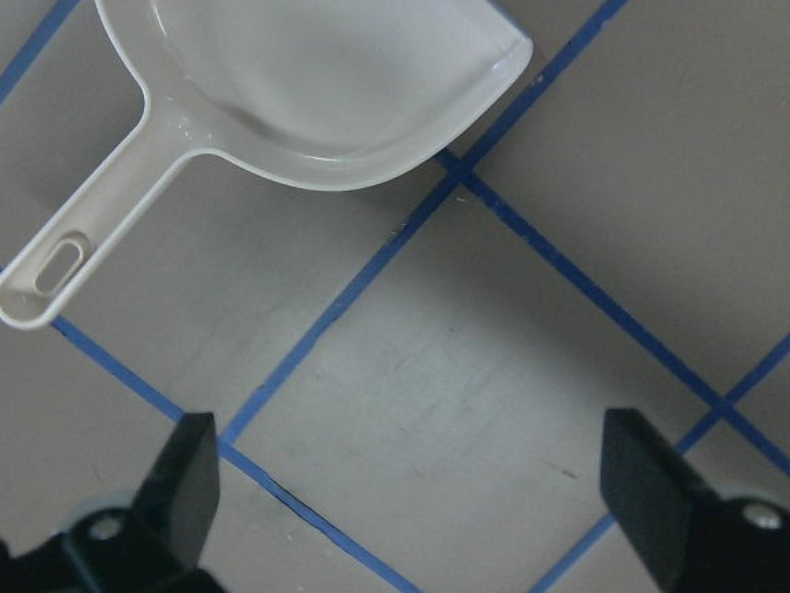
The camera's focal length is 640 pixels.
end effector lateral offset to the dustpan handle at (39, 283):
left 17.5 cm
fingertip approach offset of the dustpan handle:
15.5 cm
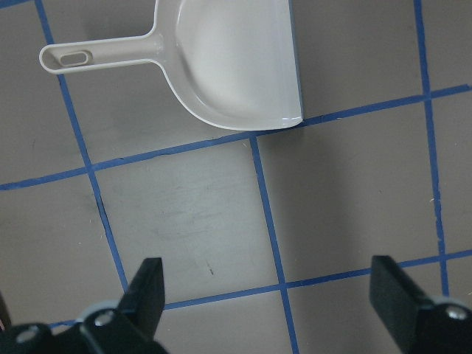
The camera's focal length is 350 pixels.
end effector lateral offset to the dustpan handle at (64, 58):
left 21.3 cm
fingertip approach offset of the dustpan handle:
24.6 cm
